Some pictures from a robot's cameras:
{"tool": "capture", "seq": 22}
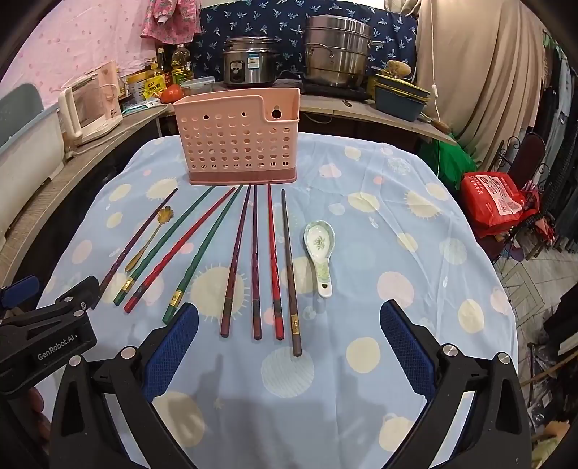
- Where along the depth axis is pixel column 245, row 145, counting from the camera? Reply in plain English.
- Pixel column 245, row 145 appears at a camera distance of 0.302 m.
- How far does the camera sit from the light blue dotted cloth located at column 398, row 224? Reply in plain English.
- The light blue dotted cloth located at column 398, row 224 appears at a camera distance of 0.298 m.
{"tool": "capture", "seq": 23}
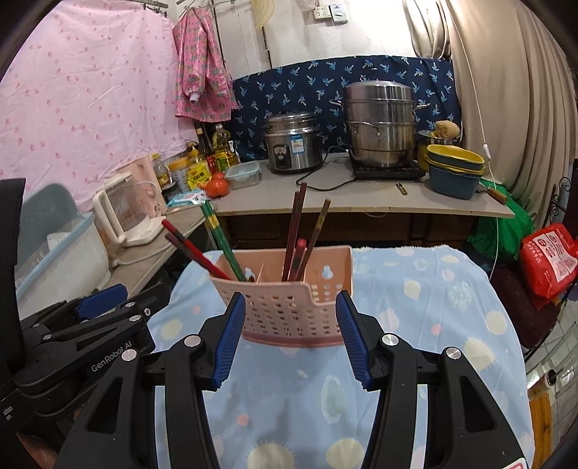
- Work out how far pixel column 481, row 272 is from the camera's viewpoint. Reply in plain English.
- Pixel column 481, row 272 appears at a camera distance of 0.338 m.
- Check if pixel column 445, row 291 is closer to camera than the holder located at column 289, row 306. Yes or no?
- No.
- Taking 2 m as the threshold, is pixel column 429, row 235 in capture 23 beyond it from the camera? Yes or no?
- No.
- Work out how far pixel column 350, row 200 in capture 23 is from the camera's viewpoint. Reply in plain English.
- Looking through the camera, pixel column 350, row 200 in capture 23 is about 0.668 m away.
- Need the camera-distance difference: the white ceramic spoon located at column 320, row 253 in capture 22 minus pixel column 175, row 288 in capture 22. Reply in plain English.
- The white ceramic spoon located at column 320, row 253 in capture 22 sits deeper in the scene than pixel column 175, row 288 in capture 22, by 0.039 m.
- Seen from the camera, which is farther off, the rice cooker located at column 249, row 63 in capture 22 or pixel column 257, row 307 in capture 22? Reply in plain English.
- When the rice cooker located at column 249, row 63 in capture 22 and pixel column 257, row 307 in capture 22 are compared by camera distance, the farther is the rice cooker located at column 249, row 63 in capture 22.
